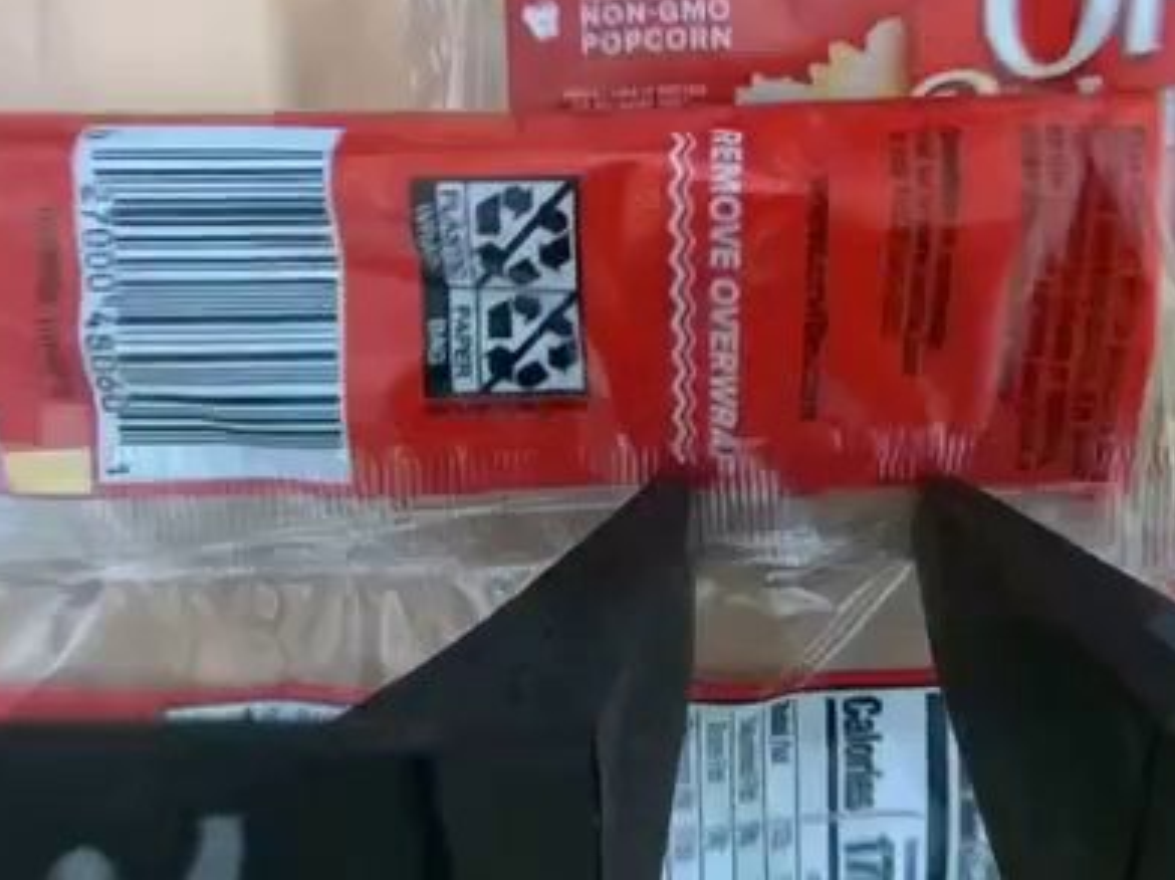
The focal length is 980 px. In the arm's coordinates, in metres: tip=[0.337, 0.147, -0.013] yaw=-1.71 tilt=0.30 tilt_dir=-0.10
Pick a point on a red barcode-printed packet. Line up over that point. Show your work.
Red barcode-printed packet: pixel (462, 290)
Going straight down, the gripper lands at: (827, 508)
Error right in the image ≈ -0.038 m
Error up in the image ≈ 0.024 m
Image right, in the arm's axes = (cos(yaw), sin(yaw)) = (cos(-1.71), sin(-1.71)) = (-0.139, -0.990)
Image up, in the arm's axes = (-sin(yaw), cos(yaw)) = (0.990, -0.139)
Move = error right × image right + error up × image up = -0.038 × (-0.139, -0.990) + 0.024 × (0.990, -0.139) = (0.029, 0.034) m
Goal = tip + move = (0.337, 0.147) + (0.029, 0.034) = (0.366, 0.181) m
Length of the move = √(0.029² + 0.034²) = 0.045 m
Already lined up (within 0.02 m)? 0.045 ≥ 0.02, so no
